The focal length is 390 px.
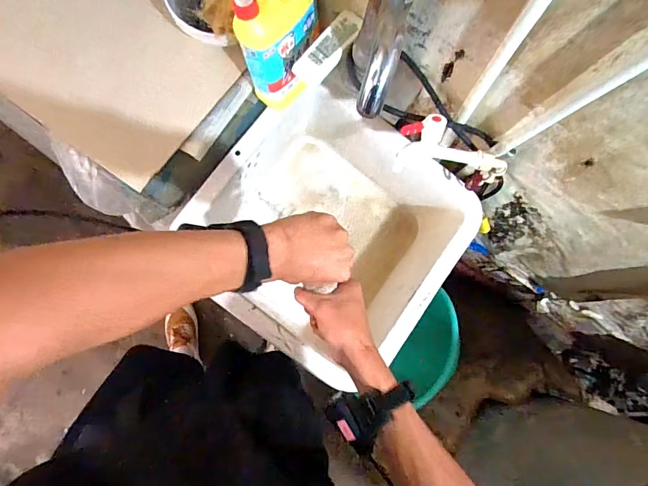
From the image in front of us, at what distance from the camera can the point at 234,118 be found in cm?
68.1

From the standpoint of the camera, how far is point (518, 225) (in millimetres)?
863

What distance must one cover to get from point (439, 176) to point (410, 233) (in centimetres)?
17.1

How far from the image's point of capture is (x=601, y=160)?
562 millimetres

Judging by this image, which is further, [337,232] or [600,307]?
[600,307]

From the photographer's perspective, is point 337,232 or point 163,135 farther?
point 163,135

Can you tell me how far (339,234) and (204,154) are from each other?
0.345m

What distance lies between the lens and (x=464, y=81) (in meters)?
0.582

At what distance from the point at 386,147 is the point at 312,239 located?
1.513 feet

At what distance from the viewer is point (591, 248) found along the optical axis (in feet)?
2.501

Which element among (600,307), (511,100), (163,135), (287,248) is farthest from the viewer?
(600,307)

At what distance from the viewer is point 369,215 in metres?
0.892

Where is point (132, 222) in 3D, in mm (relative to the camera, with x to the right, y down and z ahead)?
(-392, -43, 808)

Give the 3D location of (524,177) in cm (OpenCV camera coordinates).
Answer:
(35.9, -11.7, 70.7)

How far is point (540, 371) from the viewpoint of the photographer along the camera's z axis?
937 mm

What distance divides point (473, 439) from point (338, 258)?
0.692 meters

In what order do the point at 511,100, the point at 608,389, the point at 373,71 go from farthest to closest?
the point at 608,389 > the point at 511,100 > the point at 373,71

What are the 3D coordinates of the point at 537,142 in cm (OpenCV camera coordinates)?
(32.8, -15.4, 60.6)

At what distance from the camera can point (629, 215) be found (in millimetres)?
628

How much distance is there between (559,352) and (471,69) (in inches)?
48.29

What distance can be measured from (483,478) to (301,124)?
800 millimetres

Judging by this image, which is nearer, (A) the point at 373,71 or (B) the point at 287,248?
(A) the point at 373,71

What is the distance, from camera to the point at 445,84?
0.618 meters
